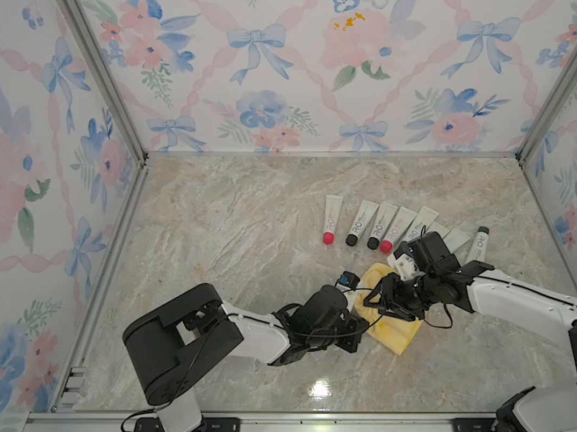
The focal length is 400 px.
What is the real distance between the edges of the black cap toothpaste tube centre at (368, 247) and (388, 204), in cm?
14.7
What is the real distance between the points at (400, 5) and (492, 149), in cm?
58.2
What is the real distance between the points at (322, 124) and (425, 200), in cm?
37.1
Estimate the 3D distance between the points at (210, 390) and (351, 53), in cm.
83.7
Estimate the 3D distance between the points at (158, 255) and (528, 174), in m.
1.11
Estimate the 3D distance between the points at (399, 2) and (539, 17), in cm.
33.3
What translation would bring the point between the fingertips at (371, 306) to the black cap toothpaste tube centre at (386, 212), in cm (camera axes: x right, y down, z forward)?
7.3, -19.6, 21.7
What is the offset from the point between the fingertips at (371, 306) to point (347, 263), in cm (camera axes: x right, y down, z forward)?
-4.0, -7.1, 13.2
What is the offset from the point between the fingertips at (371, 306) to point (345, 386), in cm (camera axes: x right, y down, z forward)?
-6.0, 15.0, -4.7
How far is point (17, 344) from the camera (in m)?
0.75
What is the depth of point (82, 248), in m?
0.96
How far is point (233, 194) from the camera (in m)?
1.14
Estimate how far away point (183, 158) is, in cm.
122.7
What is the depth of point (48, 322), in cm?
83.1
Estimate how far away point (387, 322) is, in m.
0.87
